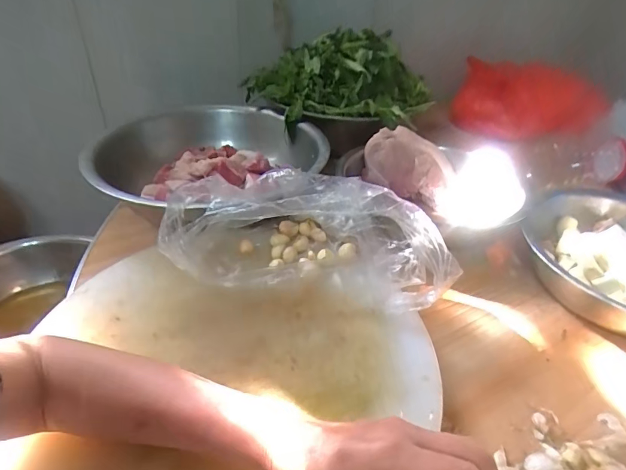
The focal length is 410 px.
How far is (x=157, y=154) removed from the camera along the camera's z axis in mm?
770

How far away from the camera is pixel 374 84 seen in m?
0.738

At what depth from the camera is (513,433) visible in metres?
0.396

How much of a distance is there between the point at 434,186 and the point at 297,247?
0.296 metres

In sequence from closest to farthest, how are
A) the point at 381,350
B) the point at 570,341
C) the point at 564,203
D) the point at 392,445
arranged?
the point at 392,445 < the point at 381,350 < the point at 570,341 < the point at 564,203

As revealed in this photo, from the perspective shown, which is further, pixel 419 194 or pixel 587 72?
pixel 587 72

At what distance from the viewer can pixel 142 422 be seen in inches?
12.34

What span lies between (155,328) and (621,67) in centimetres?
103.4

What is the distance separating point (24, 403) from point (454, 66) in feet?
3.235

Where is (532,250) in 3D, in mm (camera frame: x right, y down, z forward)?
(301, 22, 561)

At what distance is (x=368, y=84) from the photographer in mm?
730

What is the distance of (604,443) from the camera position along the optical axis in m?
0.377

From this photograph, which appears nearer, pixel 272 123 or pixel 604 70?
pixel 272 123

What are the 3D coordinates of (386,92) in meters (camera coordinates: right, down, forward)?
(0.137, -0.266, 0.766)

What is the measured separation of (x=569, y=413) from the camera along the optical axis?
1.365 feet

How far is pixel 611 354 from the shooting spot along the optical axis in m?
0.473

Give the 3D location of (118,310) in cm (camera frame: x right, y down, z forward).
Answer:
(-21.9, 8.5, 46.1)

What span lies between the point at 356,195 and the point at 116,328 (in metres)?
0.310

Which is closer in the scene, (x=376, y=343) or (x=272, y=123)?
(x=376, y=343)

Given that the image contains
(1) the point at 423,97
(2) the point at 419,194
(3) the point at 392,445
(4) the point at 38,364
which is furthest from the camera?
(1) the point at 423,97

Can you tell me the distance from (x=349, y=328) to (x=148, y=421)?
22.2 centimetres

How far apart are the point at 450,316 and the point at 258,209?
0.271 m

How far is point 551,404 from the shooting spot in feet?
1.385
